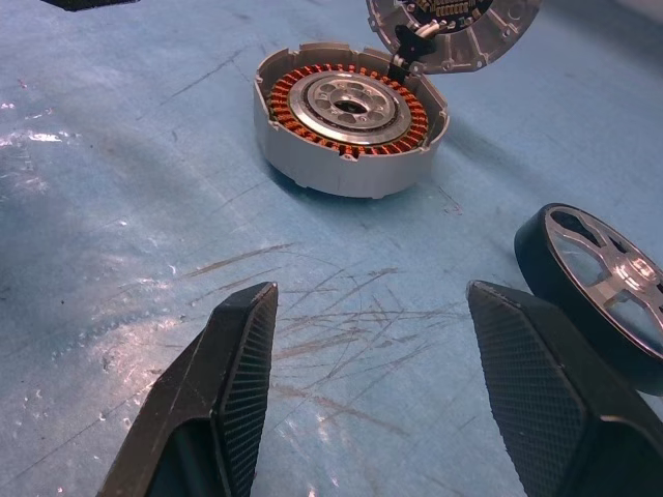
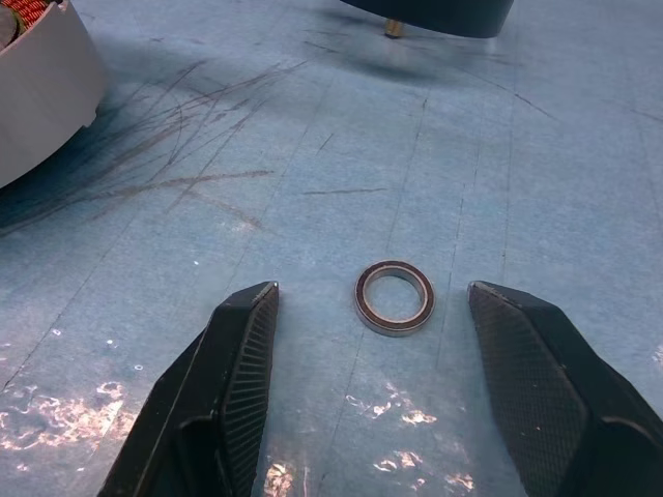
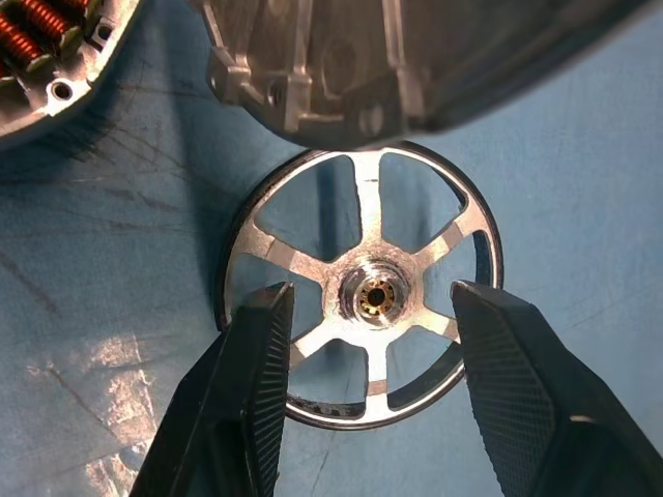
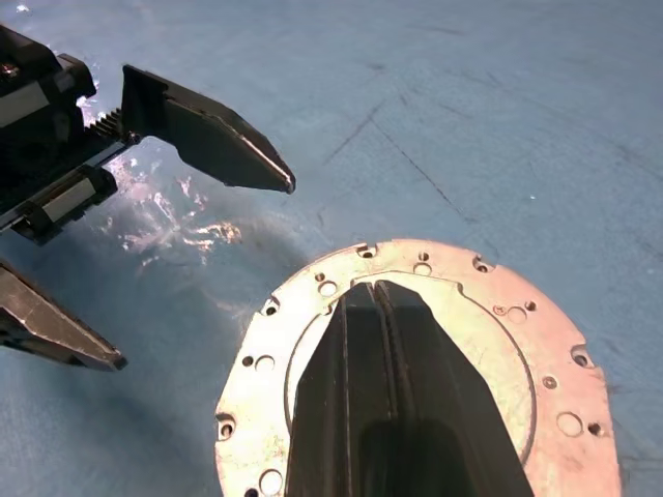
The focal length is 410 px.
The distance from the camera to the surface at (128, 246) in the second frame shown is 11.2 centimetres.
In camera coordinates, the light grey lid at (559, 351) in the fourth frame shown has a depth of 10.9 centimetres.
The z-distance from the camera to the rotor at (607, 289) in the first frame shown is 15.3 centimetres.
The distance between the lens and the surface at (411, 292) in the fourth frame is 9.2 centimetres.
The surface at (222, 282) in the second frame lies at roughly 10.8 centimetres from the camera.
